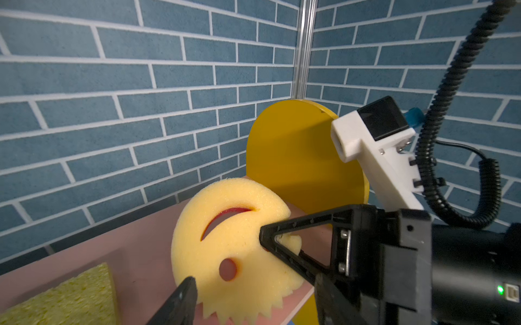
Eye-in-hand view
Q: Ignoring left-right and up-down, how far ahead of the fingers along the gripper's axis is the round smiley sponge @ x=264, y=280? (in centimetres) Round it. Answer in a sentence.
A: The approach depth from the fingertips to the round smiley sponge @ x=264, y=280 is about 3 centimetres.
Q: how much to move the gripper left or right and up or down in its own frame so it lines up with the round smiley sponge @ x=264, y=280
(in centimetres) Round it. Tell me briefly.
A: The gripper should go 1 centimetre right and 4 centimetres down.
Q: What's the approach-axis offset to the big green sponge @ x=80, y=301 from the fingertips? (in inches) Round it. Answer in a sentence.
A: Along where the gripper points, the separation between its tips and the big green sponge @ x=80, y=301 is 1 inch.
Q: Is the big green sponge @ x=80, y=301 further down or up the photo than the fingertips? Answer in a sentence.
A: In the photo, the big green sponge @ x=80, y=301 appears further down.
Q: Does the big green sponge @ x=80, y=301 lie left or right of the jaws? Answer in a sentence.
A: To bring the tool in line with the big green sponge @ x=80, y=301, nudge it left.
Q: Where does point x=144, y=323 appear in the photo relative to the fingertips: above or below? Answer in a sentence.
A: Point x=144, y=323 appears below the fingertips in the photo.
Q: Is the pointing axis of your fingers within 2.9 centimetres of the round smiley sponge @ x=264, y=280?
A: No.
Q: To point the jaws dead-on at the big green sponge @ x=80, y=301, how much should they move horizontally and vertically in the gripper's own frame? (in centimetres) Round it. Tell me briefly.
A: It's 13 centimetres left and 6 centimetres down.
